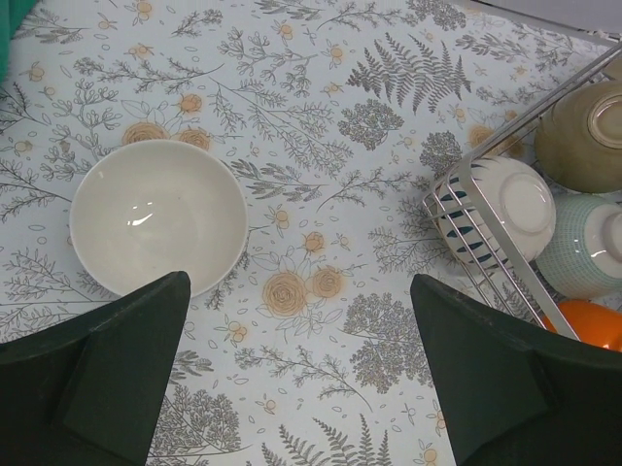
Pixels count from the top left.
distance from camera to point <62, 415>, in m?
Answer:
0.073
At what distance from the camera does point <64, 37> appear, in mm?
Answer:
336
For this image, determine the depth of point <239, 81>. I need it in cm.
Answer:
37.0
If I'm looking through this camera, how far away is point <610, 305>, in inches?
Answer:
17.0
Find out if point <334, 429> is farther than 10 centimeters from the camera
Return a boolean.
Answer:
True
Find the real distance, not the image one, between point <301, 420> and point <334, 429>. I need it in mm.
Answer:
31
